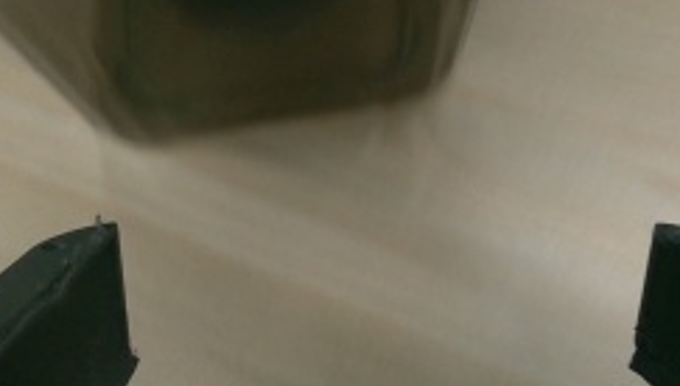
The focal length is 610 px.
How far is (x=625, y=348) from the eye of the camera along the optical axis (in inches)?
6.27

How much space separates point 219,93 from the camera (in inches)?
8.05

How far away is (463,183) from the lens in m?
0.185

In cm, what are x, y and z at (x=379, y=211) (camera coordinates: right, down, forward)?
(1.2, 0.6, 18.3)

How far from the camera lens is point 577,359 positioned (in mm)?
159

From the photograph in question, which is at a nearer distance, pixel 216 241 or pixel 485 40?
pixel 216 241

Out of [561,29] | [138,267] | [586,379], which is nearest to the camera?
[586,379]

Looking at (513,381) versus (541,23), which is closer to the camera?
(513,381)

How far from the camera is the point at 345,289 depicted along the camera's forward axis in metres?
0.172

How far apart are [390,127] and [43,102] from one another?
0.396 feet

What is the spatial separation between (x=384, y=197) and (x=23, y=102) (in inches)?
5.16

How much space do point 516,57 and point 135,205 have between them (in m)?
0.133

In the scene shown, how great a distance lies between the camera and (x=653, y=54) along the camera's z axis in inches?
7.98

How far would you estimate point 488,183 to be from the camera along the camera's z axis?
185 millimetres

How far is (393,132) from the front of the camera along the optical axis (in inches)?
7.68

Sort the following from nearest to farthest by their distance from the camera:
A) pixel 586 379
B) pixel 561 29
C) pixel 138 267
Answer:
pixel 586 379, pixel 138 267, pixel 561 29

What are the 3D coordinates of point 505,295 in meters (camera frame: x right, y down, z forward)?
(0.046, 0.028, 0.168)

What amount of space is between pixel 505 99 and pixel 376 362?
9.4 centimetres

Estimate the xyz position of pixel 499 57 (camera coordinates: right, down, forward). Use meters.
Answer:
(0.053, -0.045, 0.206)

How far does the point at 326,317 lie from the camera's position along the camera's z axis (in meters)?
0.168

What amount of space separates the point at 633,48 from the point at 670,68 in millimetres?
13

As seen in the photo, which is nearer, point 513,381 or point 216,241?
point 513,381

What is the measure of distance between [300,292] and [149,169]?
0.215 feet
